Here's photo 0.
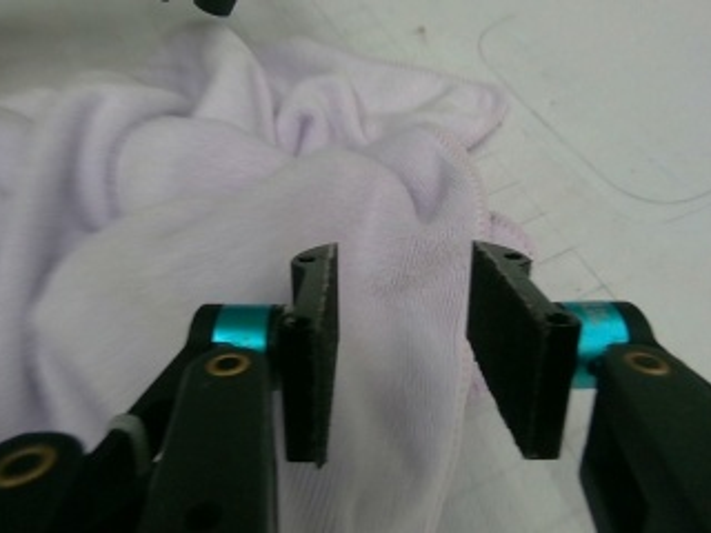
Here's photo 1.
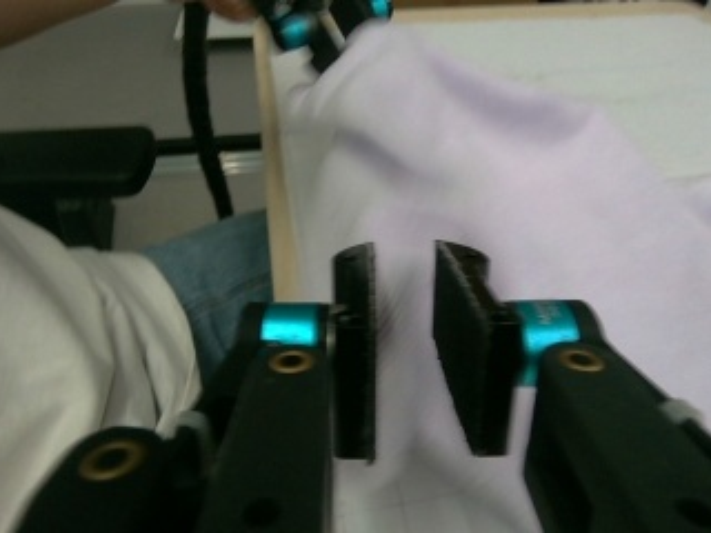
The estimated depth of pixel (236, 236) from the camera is 42.2 centimetres.
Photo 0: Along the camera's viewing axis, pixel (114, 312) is 15.6 centimetres out.
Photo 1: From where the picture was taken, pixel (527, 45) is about 50.8 centimetres away.
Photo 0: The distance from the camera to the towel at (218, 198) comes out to 17.4 centimetres.
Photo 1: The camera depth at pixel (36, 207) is 42.1 centimetres.
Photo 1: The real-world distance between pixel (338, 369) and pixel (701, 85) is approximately 52.8 centimetres.
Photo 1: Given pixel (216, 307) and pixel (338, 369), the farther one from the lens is pixel (216, 307).
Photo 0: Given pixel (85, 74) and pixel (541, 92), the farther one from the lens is pixel (85, 74).
